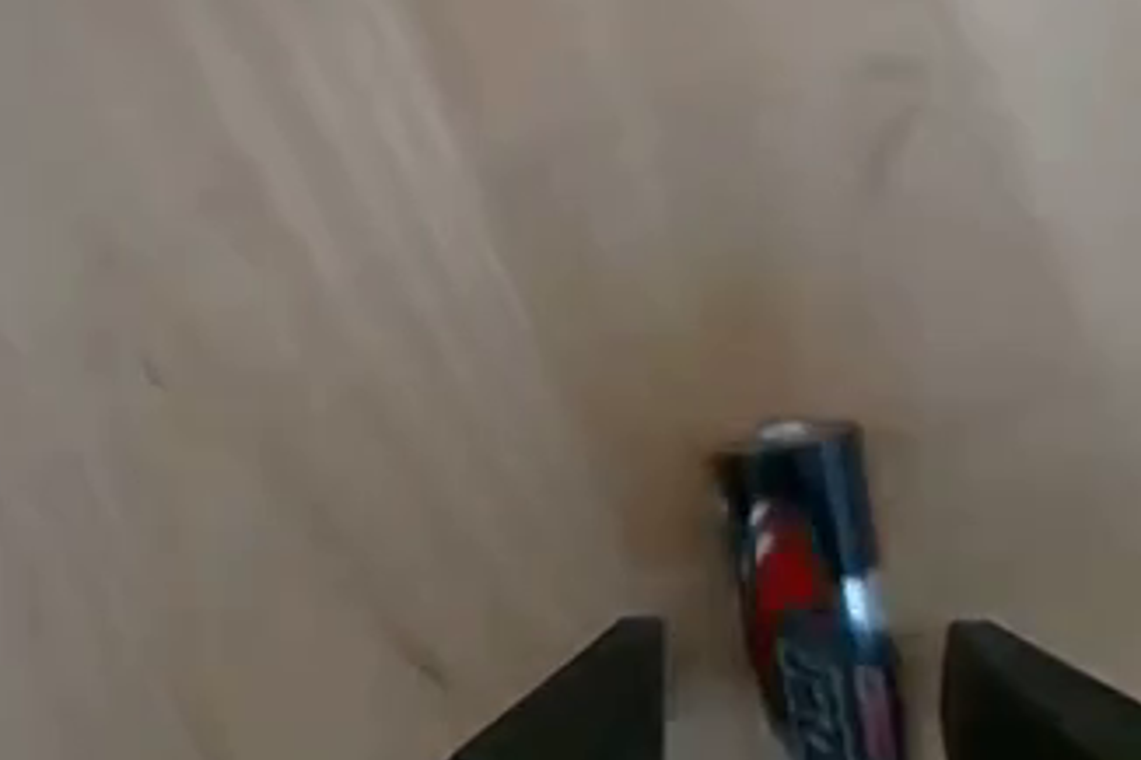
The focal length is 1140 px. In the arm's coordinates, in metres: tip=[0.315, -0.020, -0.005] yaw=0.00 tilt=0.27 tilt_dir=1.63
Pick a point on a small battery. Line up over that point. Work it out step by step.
Small battery: at (789, 474)
Going straight down, the gripper lands at: (817, 652)
Gap right in the image ≈ -0.003 m
Gap up in the image ≈ 0.017 m
Image right, in the arm's axes = (cos(yaw), sin(yaw)) = (cos(0.00), sin(0.00)) = (1.000, 0.000)
Image up, in the arm's axes = (-sin(yaw), cos(yaw)) = (0.000, 1.000)
Move = gap right × image right + gap up × image up = -0.003 × (1.000, 0.000) + 0.017 × (0.000, 1.000) = (-0.003, 0.017) m
Target = tip + move = (0.315, -0.020) + (-0.003, 0.017) = (0.312, -0.003) m
Length of the move = √((-0.003)² + 0.017²) = 0.017 m
Already lined up (within 0.02 m)? 0.017 < 0.02, so yes
